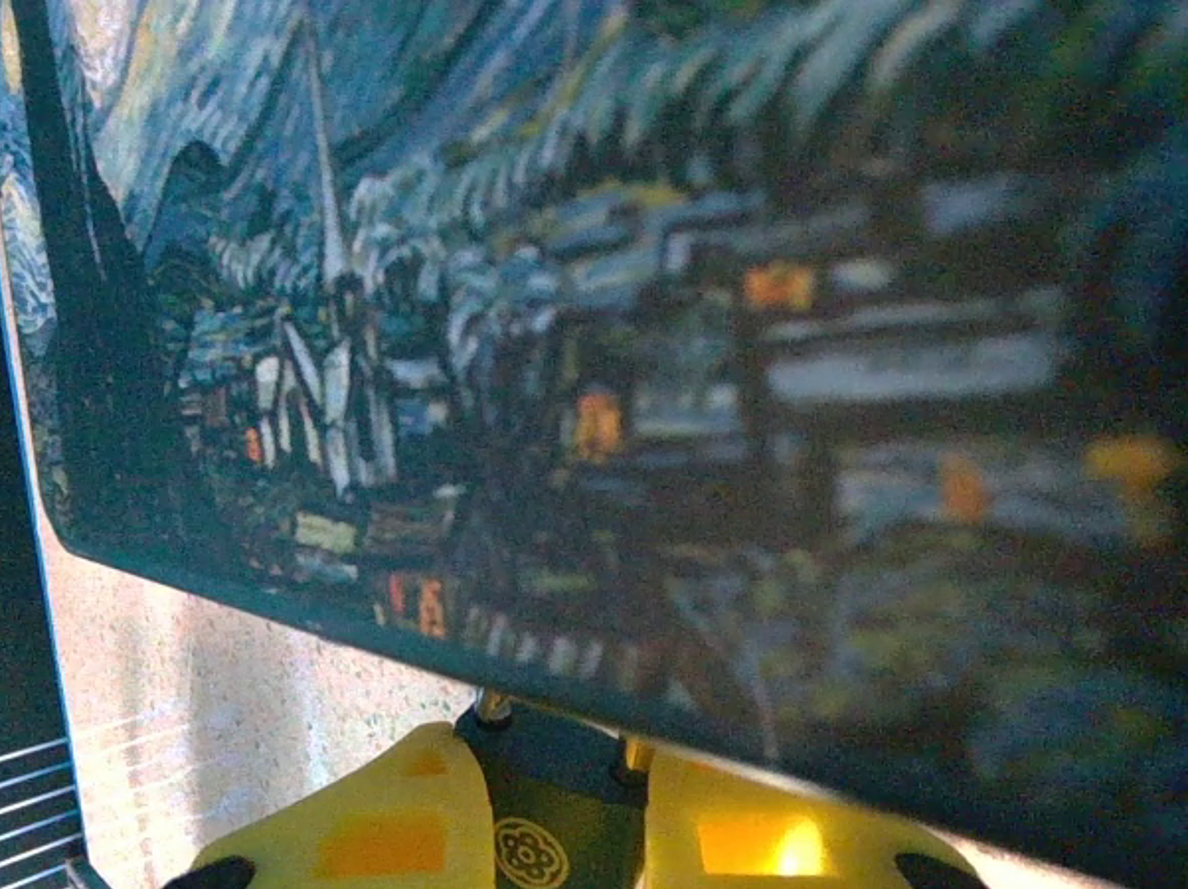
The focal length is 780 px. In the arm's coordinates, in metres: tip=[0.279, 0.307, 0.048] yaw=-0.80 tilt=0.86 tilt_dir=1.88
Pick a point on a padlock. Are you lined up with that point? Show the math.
Padlock: pixel (560, 820)
Where the gripper would land if lowered straight down: (569, 769)
Gap right in the image ≈ 0.005 m
Gap up in the image ≈ -0.002 m
Image right, in the arm's axes = (cos(yaw), sin(yaw)) = (cos(-0.80), sin(-0.80)) = (0.697, -0.717)
Image up, in the arm's axes = (-sin(yaw), cos(yaw)) = (0.717, 0.697)
Move = gap right × image right + gap up × image up = 0.005 × (0.697, -0.717) + (-0.002) × (0.717, 0.697) = (0.002, -0.005) m
Goal = tip + move = (0.279, 0.307) + (0.002, -0.005) = (0.281, 0.302) m
Distance to move = √(0.002² + (-0.005)²) = 0.005 m
Lined up (within 0.02 m)? 0.005 < 0.02, so yes
